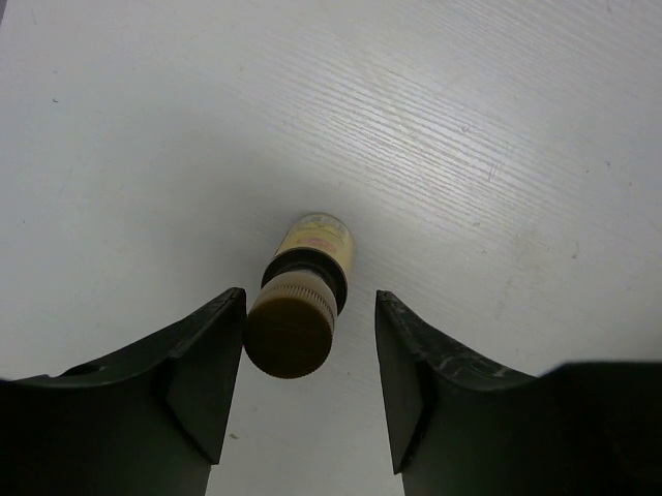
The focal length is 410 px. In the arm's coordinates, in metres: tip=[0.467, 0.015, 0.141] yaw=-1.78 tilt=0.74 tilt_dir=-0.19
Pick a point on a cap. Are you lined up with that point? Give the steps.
Cap: pixel (293, 328)
Going straight down, the gripper lands at: (308, 297)
Gap right in the picture ≈ -0.003 m
Gap up in the picture ≈ -0.003 m
Picture right, in the arm's axes = (cos(yaw), sin(yaw)) = (cos(-1.78), sin(-1.78)) = (-0.208, -0.978)
Picture up, in the arm's axes = (-sin(yaw), cos(yaw)) = (0.978, -0.208)
Move = gap right * picture right + gap up * picture up = -0.003 * (-0.208, -0.978) + (-0.003) * (0.978, -0.208) = (-0.002, 0.004) m
New position = tip + move = (0.467, 0.015) + (-0.002, 0.004) = (0.465, 0.019) m
Length of the move = sqrt((-0.002)^2 + 0.004^2) = 0.004 m
Lined up (within 0.02 m)? 0.004 < 0.02, so yes
